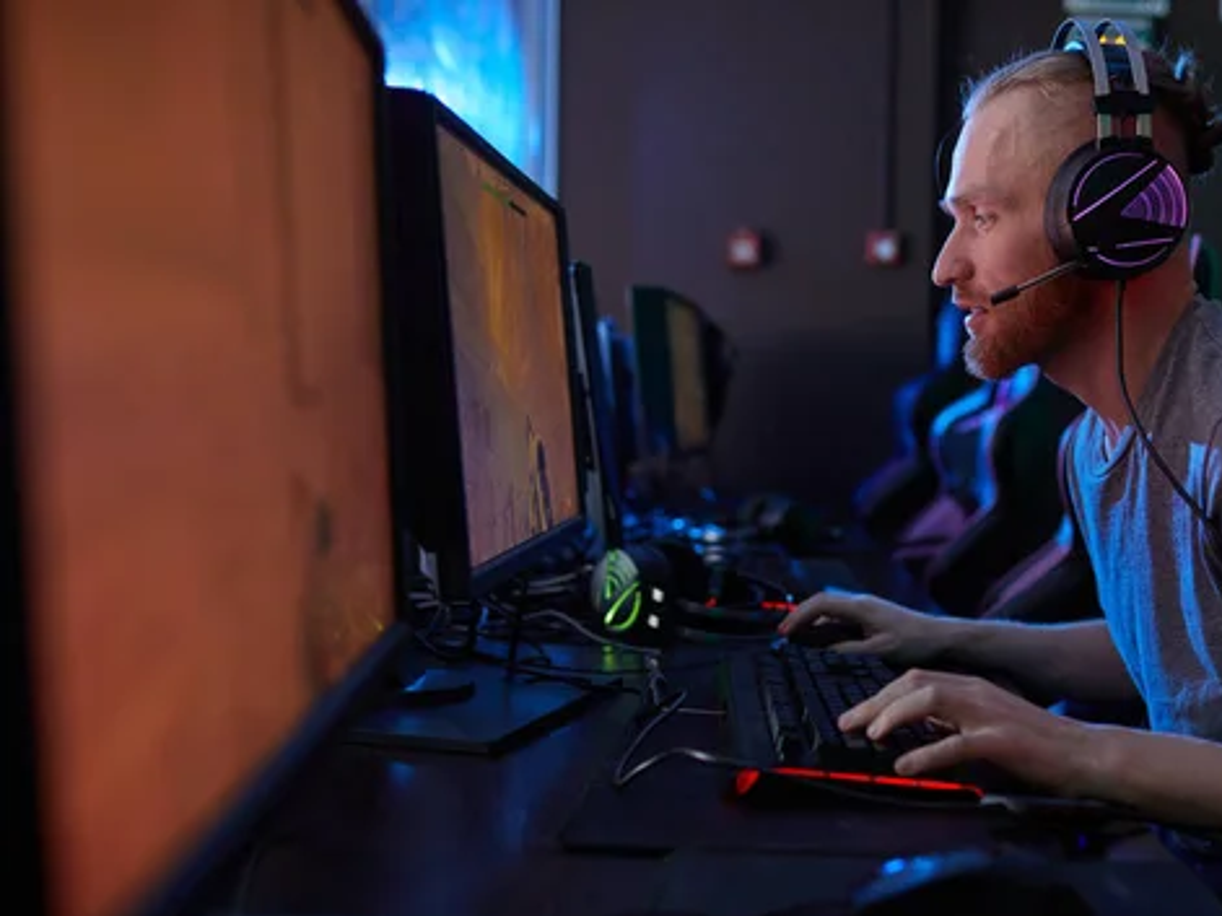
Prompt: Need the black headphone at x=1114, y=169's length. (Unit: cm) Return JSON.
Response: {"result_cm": 20.8}

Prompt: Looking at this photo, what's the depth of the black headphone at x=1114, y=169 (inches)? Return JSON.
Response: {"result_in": 63.6}

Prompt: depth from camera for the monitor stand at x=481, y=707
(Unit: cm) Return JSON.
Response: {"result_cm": 153.6}

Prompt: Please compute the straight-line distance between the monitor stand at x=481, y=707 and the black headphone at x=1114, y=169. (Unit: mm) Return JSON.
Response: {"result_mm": 660}

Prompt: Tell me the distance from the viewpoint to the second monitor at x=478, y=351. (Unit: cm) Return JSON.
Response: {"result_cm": 147.5}

